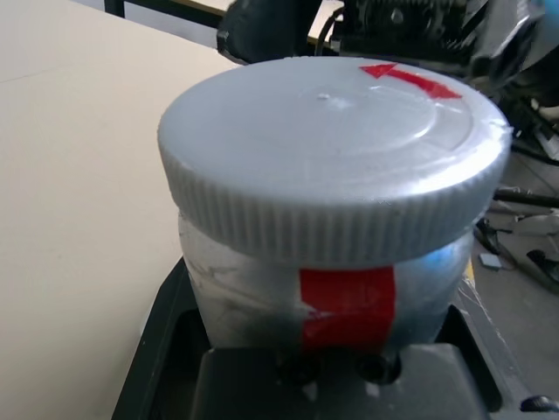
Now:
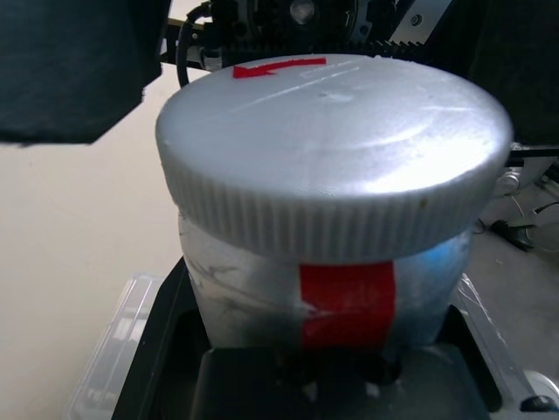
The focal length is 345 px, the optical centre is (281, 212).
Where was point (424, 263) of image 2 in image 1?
on the gripper
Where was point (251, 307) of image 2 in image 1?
on the gripper
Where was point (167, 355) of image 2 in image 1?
on the gripper
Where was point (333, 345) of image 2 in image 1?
on the gripper
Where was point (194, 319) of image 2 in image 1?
on the gripper
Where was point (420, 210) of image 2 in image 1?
on the gripper
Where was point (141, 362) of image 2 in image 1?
on the gripper
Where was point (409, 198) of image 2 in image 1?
on the gripper
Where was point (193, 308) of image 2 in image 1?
on the gripper
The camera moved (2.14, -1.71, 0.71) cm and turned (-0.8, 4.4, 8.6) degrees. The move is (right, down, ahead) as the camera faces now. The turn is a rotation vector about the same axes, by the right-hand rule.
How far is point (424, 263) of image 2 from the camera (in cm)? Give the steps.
Match in image 1: it moves with the camera, so can't triangulate
Depth by eye ≈ 6.0 cm
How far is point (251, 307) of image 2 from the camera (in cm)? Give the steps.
Match in image 1: it moves with the camera, so can't triangulate
Depth by eye ≈ 6.3 cm
